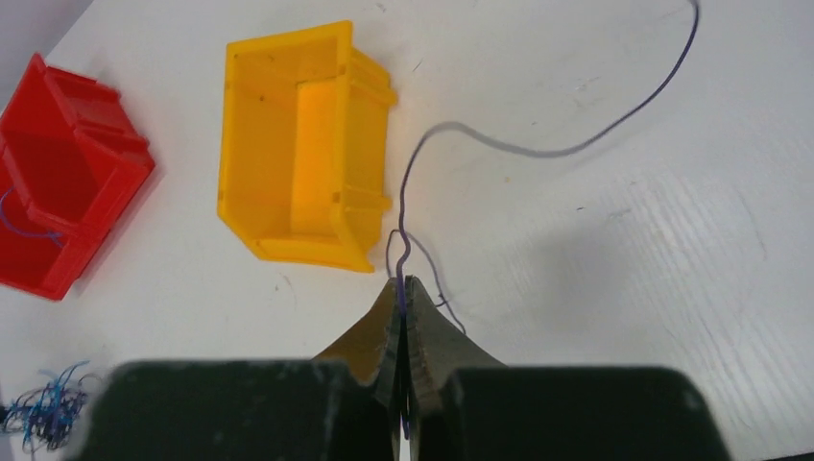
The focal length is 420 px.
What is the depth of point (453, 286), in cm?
33.3
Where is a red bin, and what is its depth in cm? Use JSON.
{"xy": [77, 163], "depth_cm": 53.8}
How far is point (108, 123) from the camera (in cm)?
46.7
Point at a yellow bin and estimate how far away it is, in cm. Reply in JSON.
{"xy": [309, 98], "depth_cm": 39.4}
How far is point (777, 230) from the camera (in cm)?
24.6
